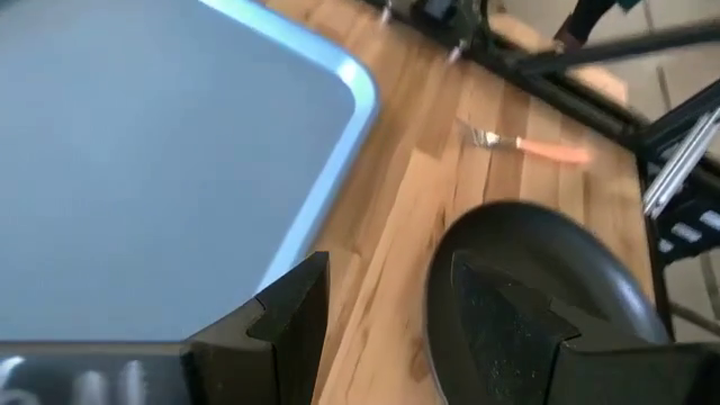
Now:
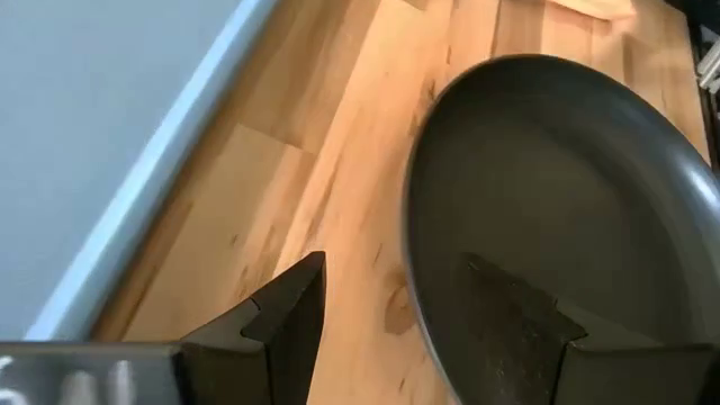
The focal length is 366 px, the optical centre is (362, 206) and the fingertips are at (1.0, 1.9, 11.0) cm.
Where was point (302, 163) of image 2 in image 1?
[361, 266]
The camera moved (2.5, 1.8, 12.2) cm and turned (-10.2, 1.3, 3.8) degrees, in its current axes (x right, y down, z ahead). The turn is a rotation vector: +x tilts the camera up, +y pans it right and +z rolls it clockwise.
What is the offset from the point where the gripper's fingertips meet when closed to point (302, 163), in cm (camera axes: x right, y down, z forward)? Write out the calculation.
In image 1: (361, 266)
Lens distortion: small
Without the rotation = (361, 266) rotated by (10.2, -1.3, -3.8) degrees = (355, 201)
Shift in x = 355 − 302 = 53 px
Pixels from centre = 355 − 362 = -7 px
Depth = (focal length × move right − pixels from centre × move ahead) / shift = (366 × 2.5 − (-7) × 12.2) / 53 = (915 − (-85.4)) / 53 = 1000.4 / 53 = 18.9 cm
Right of the camera = (x − centre x) × depth / focal length = (302 − 362) × 18.9 / 366 = -3.1 cm
Down from the camera = (y − centre y) × depth / focal length = (163 − 206) × 18.9 / 366 = -2.2 cm
From the fingertips = (right, down, depth) − fingertips = (-3.1, -2.2, 18.9) − (1.0, 1.9, 11.0) = (-4.1, -4.1, 7.9) cm
Between the fingers? no
